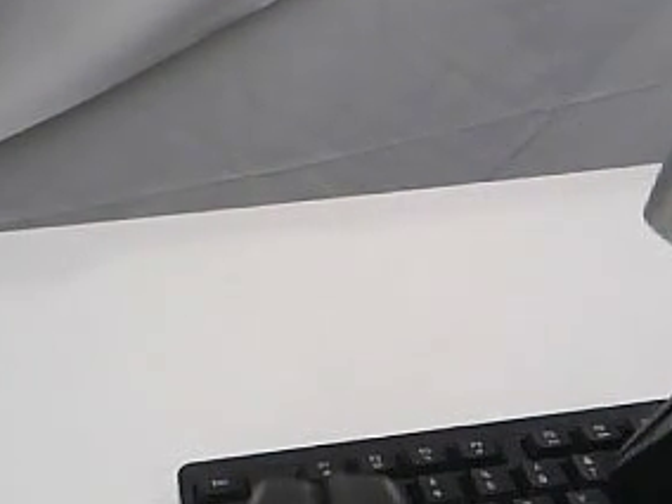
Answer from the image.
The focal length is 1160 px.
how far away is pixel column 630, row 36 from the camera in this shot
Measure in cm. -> 107.2cm
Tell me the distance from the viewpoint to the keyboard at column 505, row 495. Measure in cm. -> 38.8cm
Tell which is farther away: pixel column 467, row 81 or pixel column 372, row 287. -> pixel column 467, row 81
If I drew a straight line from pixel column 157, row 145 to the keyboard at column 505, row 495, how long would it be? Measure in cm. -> 68.4cm
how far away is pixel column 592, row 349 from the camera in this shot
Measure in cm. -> 51.7cm
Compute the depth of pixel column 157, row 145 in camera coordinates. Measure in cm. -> 101.5cm
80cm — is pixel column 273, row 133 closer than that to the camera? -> no
